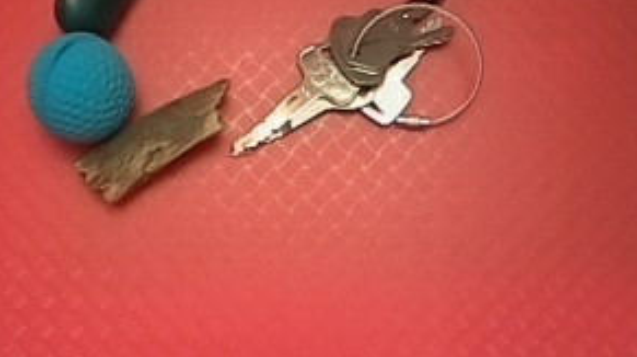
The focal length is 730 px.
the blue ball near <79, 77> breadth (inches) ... 1.5
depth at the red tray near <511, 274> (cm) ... 28.9
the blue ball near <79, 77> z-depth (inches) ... 10.3
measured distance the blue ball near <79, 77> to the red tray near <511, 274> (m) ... 0.184
